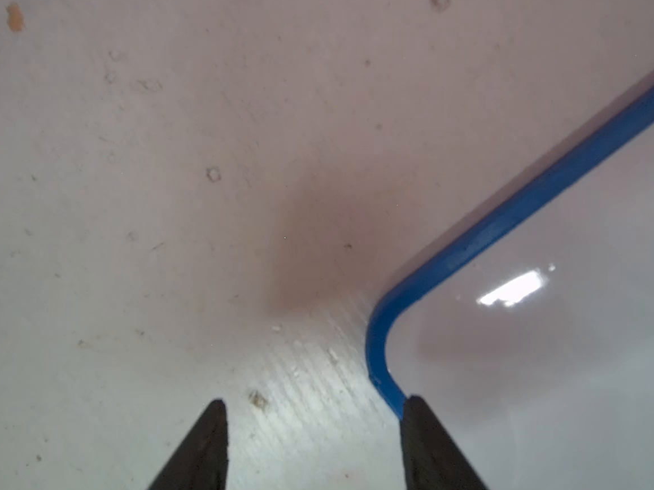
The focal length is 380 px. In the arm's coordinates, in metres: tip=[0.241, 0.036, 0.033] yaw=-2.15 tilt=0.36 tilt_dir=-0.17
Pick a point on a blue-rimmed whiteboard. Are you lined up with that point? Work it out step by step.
Blue-rimmed whiteboard: pixel (637, 348)
Going straight down, the gripper lands at: (335, 361)
Error right in the image ≈ 0.086 m
Error up in the image ≈ 0.012 m
Image right, in the arm's axes = (cos(yaw), sin(yaw)) = (cos(-2.15), sin(-2.15)) = (-0.547, -0.837)
Image up, in the arm's axes = (-sin(yaw), cos(yaw)) = (0.837, -0.547)
Move = error right × image right + error up × image up = 0.086 × (-0.547, -0.837) + 0.012 × (0.837, -0.547) = (-0.037, -0.079) m
Target = tip + move = (0.241, 0.036) + (-0.037, -0.079) = (0.204, -0.043) m
Distance to move = √((-0.037)² + (-0.079)²) = 0.087 m
Lined up (within 0.02 m)? 0.087 ≥ 0.02, so no
